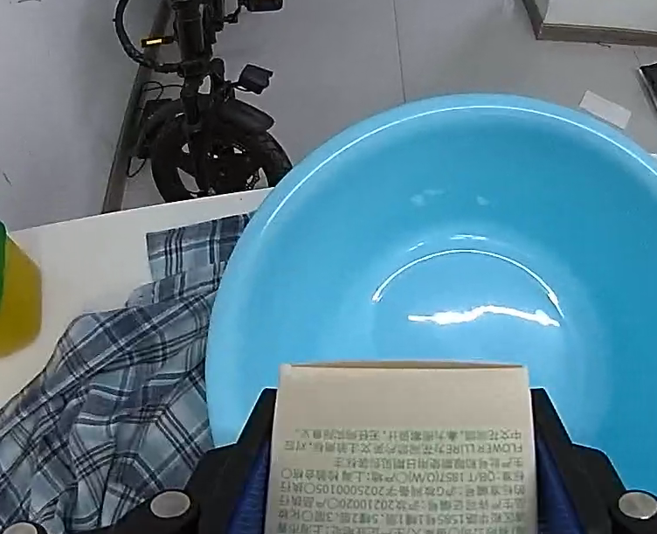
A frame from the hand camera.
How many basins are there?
One basin.
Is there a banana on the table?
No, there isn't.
If I drew a straight line from the blue basin near <474, 284> to the black electric bicycle near <202, 21>, how long would it be, in centimetres? Reply in plain English.
About 80cm apart.
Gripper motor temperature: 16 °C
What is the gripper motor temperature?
16 °C
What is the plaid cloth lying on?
The plaid cloth is lying on the white table.
